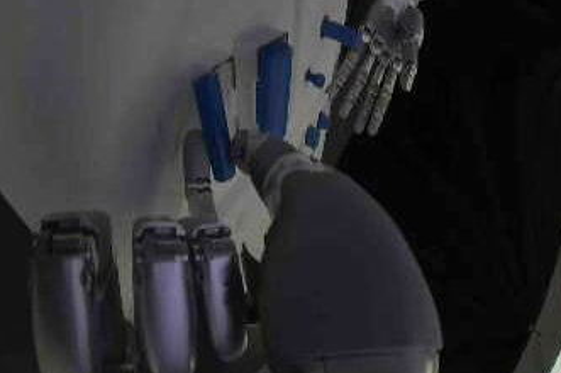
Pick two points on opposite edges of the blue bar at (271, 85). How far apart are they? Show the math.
Real span ≈ 2.4 cm
Edge pixels: (256, 85), (288, 86)
Apparent span = sqrt((288 - 256)^2 + (86 - 85)^2) = 32 px
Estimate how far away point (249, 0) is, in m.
0.15
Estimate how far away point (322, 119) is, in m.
0.33
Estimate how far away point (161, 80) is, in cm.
11.8
